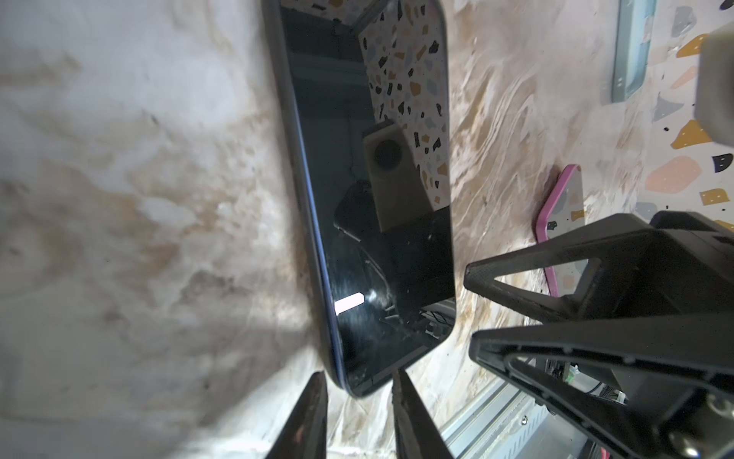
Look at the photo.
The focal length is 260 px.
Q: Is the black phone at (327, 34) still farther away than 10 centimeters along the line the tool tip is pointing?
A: no
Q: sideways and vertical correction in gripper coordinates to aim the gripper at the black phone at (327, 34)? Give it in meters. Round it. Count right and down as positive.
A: [-0.01, -0.11]
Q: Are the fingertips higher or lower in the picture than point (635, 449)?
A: higher
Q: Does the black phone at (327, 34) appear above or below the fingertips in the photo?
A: above
